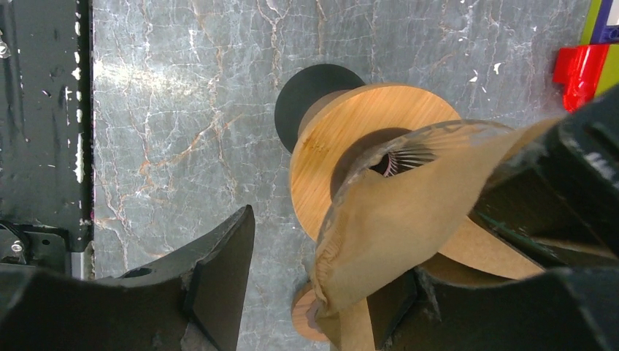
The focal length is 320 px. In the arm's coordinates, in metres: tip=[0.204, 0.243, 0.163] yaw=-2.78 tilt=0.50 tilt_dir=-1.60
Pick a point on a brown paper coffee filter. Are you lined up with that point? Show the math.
Brown paper coffee filter: pixel (394, 219)
Going straight down, the gripper lands at: (299, 199)
Gap right in the picture ≈ 0.018 m
Gap up in the picture ≈ 0.025 m, after correcting for the viewing angle (in raw pixels, the point is below the landing spot)
Picture right, in the arm's axes = (cos(yaw), sin(yaw)) = (cos(-2.78), sin(-2.78)) = (-0.935, -0.354)
Picture up, in the arm's axes = (-sin(yaw), cos(yaw)) = (0.354, -0.935)
Move = gap right * picture right + gap up * picture up = 0.018 * (-0.935, -0.354) + 0.025 * (0.354, -0.935) = (-0.008, -0.030) m
New position = tip + move = (0.204, 0.243) + (-0.008, -0.030) = (0.196, 0.213) m
Length of the move = sqrt((-0.008)^2 + (-0.030)^2) = 0.031 m
Lined up (within 0.02 m)? 0.031 >= 0.02, so no
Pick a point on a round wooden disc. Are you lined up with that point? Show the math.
Round wooden disc: pixel (379, 106)
Going straight down, the gripper lands at: (299, 199)
Gap right in the picture ≈ 0.039 m
Gap up in the picture ≈ 0.045 m
Picture right, in the arm's axes = (cos(yaw), sin(yaw)) = (cos(-2.78), sin(-2.78)) = (-0.935, -0.354)
Picture up, in the arm's axes = (-sin(yaw), cos(yaw)) = (0.354, -0.935)
Move = gap right * picture right + gap up * picture up = 0.039 * (-0.935, -0.354) + 0.045 * (0.354, -0.935) = (-0.021, -0.056) m
New position = tip + move = (0.204, 0.243) + (-0.021, -0.056) = (0.183, 0.187) m
Length of the move = sqrt((-0.021)^2 + (-0.056)^2) = 0.060 m
Lined up (within 0.02 m)? 0.060 >= 0.02, so no
